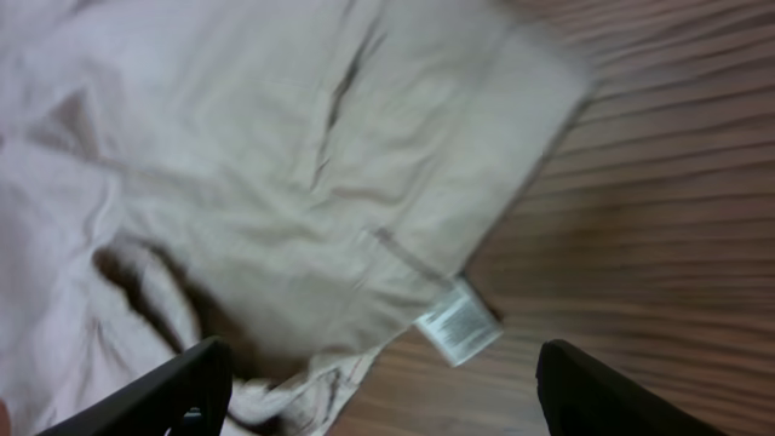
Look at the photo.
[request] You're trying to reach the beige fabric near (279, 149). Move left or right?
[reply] The answer is left.
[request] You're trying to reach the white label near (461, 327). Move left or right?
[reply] The answer is right.
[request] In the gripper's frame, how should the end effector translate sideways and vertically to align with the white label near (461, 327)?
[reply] The gripper should go 1.7 inches to the right and 2.9 inches down.
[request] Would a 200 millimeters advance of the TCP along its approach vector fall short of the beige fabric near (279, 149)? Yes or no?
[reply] No.
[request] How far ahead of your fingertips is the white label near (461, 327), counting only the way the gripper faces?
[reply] Estimated 3.9 inches.
